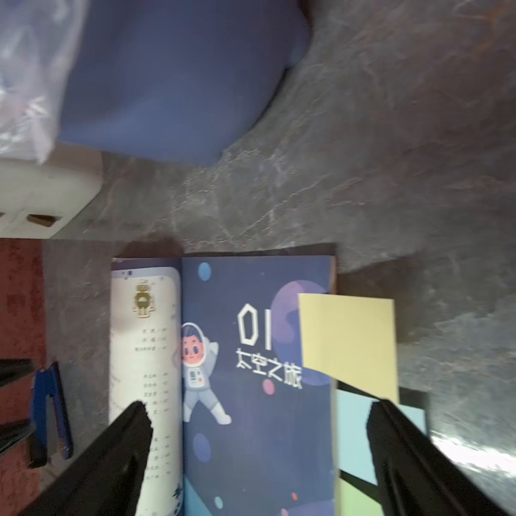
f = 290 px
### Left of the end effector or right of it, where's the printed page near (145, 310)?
left

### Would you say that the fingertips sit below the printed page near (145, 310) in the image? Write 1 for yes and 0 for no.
1

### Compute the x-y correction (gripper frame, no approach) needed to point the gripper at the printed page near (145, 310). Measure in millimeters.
left by 119 mm, down by 99 mm

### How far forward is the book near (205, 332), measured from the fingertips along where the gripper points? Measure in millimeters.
169 mm

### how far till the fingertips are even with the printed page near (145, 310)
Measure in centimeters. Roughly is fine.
19 cm

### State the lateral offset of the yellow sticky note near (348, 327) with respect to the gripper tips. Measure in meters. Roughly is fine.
right by 0.06 m

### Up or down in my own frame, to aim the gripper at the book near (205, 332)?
down

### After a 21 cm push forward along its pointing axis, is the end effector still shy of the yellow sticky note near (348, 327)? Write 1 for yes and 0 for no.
0

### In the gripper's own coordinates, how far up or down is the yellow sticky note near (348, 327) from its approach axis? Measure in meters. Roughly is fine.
down by 0.04 m

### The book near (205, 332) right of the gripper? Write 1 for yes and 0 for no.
0

